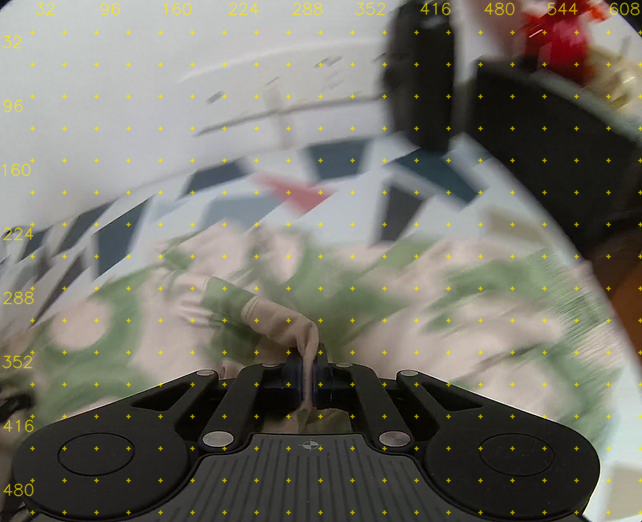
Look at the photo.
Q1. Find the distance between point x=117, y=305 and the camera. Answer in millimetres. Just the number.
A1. 277

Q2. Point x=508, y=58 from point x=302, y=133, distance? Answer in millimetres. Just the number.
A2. 384

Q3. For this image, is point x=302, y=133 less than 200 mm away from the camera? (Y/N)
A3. N

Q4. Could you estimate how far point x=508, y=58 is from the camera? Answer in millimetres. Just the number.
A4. 308

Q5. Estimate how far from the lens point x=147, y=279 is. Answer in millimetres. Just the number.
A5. 294

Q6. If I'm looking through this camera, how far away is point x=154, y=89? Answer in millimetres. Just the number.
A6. 337

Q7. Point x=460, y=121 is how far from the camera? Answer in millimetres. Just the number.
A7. 404

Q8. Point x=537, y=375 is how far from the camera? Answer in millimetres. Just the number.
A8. 148

